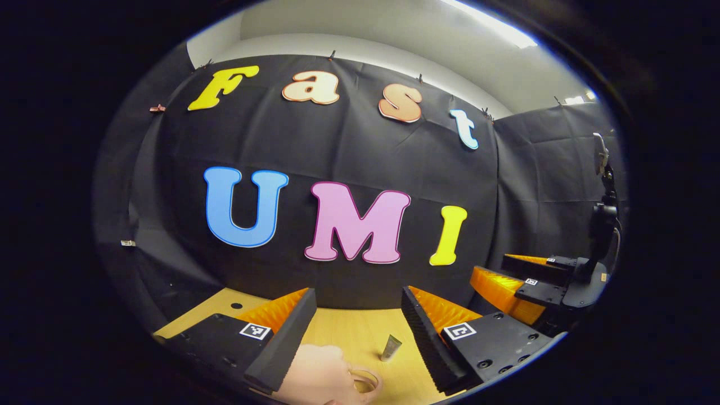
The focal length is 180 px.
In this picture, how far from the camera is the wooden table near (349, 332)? 52.0 centimeters
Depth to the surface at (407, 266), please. 68.6 centimeters
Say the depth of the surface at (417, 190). 68.6 centimeters
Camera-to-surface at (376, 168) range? 64.8 centimeters
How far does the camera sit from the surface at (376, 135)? 65.5 centimeters
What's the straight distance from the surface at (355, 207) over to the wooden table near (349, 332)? 54.4 centimeters
